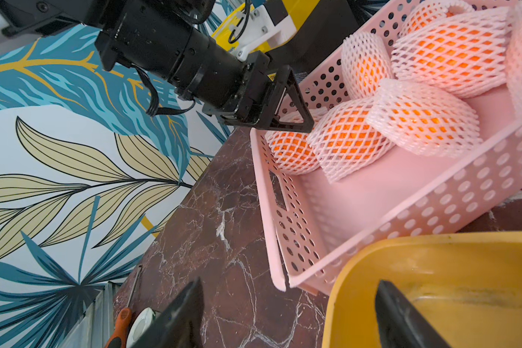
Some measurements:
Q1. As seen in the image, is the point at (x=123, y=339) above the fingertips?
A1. No.

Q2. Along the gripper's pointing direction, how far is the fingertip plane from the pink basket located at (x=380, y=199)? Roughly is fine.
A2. Approx. 16 cm.

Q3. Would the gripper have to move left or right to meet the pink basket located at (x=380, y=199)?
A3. Going by the photo, right.

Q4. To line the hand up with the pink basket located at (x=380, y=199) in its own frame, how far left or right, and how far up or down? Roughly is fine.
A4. You'd move 10 cm to the right and 8 cm down.

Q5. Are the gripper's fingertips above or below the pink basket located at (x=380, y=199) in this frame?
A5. In the frame, the gripper's fingertips are below the pink basket located at (x=380, y=199).

